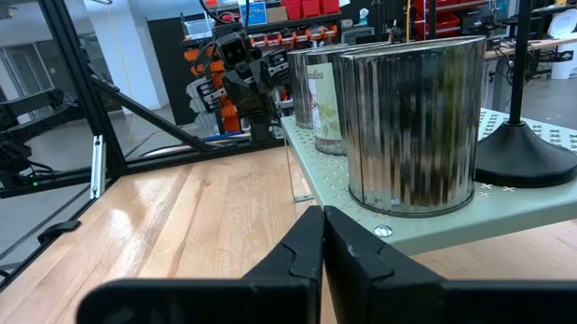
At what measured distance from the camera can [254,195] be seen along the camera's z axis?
0.53 meters

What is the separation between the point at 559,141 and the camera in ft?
0.73

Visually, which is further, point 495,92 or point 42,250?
point 495,92

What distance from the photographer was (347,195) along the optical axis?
0.20 meters

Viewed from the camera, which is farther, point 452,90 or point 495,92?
point 495,92

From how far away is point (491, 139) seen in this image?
0.20 m

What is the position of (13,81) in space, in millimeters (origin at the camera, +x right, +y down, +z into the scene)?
(-3976, -1164, 4358)

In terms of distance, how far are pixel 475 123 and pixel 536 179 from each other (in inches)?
2.10

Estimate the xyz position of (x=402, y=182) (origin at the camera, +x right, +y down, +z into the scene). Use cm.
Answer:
(6.1, 1.1, 16.3)

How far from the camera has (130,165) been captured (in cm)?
74.7

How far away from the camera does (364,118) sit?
16.1 cm

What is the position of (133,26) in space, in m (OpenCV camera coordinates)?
(-2.071, -1.813, 4.037)

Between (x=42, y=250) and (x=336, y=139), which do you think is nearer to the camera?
(x=336, y=139)

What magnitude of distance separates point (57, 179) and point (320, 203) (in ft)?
2.62

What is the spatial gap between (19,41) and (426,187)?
5908 mm

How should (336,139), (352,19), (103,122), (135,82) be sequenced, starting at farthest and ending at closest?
(135,82), (352,19), (103,122), (336,139)

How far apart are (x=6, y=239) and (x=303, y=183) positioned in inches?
122.23

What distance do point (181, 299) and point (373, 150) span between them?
14.4 centimetres

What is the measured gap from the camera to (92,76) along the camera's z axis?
0.66 m

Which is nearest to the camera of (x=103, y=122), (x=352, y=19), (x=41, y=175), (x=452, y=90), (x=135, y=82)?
(x=452, y=90)

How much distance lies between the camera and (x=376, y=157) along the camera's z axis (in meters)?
0.17

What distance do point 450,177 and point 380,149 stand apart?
4.0cm

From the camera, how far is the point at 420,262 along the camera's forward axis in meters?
0.33
